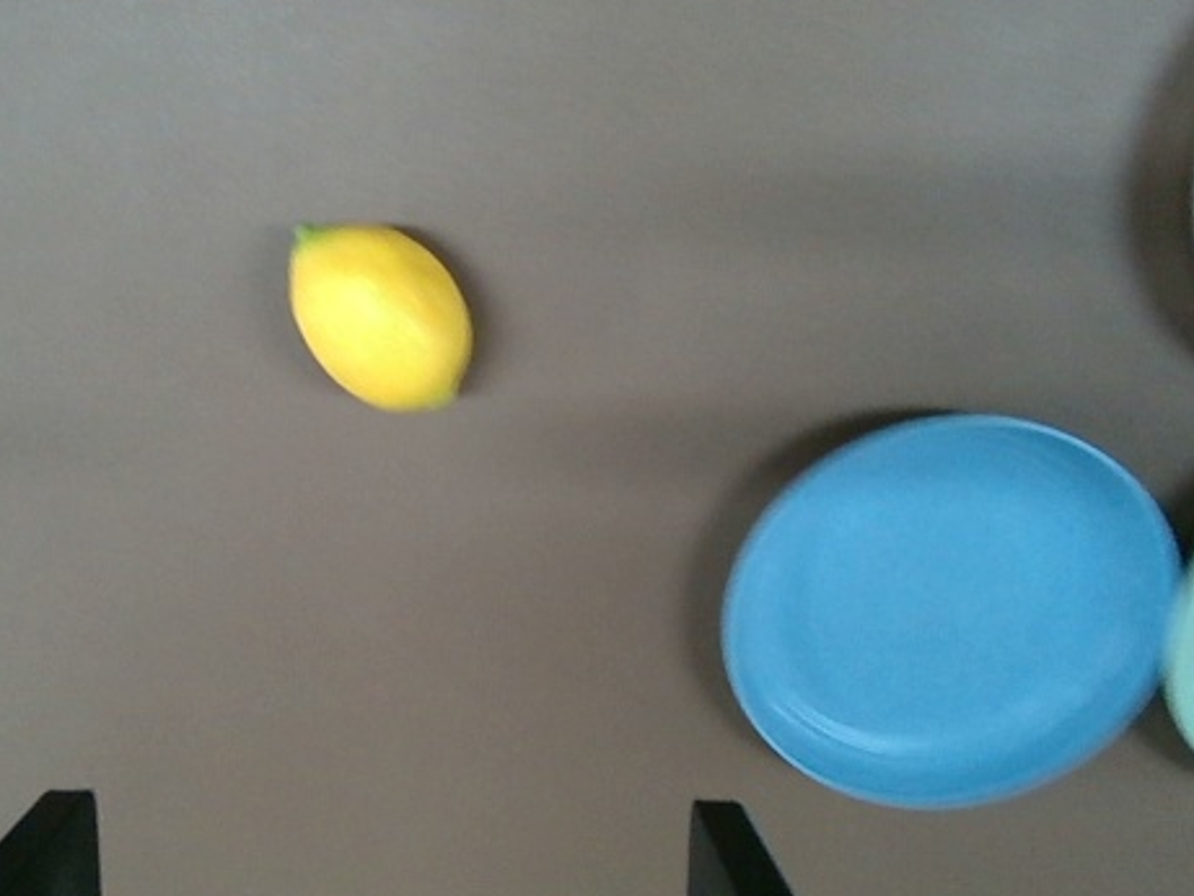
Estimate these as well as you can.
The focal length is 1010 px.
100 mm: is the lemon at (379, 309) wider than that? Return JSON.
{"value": false}
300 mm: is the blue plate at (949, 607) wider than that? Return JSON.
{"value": false}
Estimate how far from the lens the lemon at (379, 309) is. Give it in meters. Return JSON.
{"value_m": 0.399}
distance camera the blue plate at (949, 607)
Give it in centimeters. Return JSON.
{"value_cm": 47.1}
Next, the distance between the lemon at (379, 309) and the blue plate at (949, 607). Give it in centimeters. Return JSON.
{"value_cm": 30.1}
